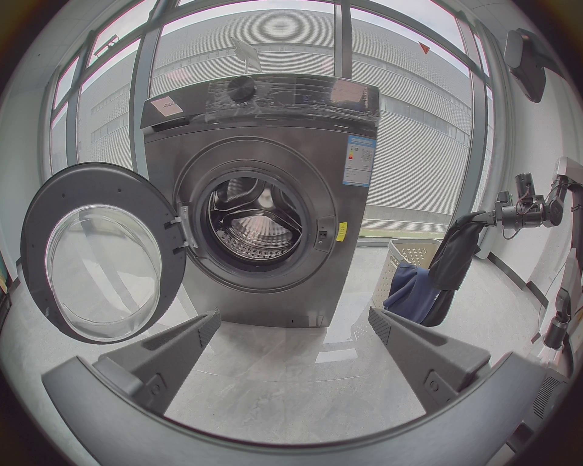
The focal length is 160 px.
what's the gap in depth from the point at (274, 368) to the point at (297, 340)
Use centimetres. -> 10.8 cm
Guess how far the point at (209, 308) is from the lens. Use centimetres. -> 57.4 cm
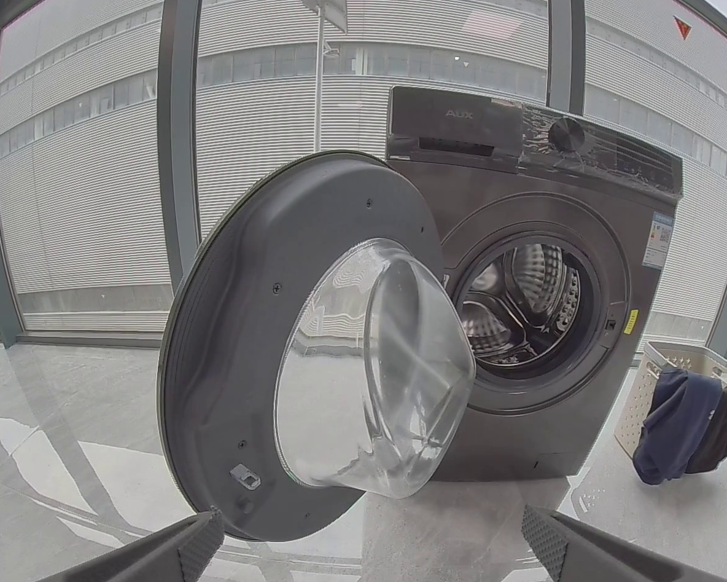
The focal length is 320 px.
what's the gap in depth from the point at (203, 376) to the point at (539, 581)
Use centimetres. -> 22.7 cm
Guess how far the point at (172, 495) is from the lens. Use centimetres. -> 61.0 cm
